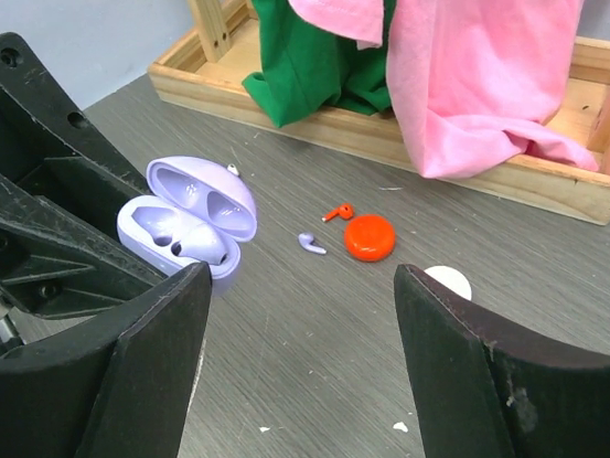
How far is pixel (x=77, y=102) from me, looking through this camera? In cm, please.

65.5 centimetres.

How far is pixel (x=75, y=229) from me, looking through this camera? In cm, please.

16.0 centimetres.

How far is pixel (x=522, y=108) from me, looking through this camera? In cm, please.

45.4 centimetres.

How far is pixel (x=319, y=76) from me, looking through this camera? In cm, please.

43.0 centimetres.

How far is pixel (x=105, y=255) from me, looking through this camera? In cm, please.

15.9 centimetres.

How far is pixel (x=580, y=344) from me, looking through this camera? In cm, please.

35.4 centimetres.

